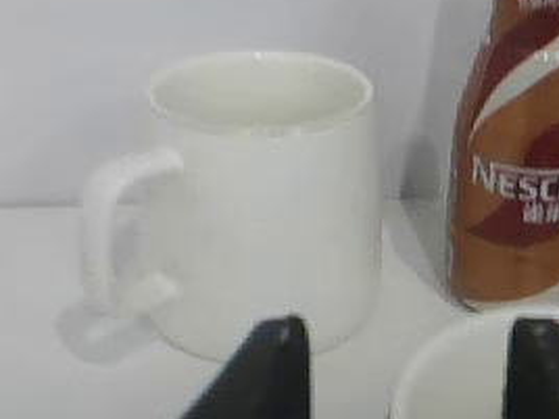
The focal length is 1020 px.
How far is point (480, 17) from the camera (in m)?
0.457
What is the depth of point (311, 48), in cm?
45.3
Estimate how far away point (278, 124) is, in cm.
39.9
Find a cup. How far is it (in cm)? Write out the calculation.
Position in the image: (261, 167)
Edge pixels: (82, 205), (378, 205)
Apparent size = 378 - 82 = 296 px
Physical size ≈ 10.5 cm
Depth = focal length * physical size / apparent size = 1020 * 10.5 / 296 = 36.2 cm
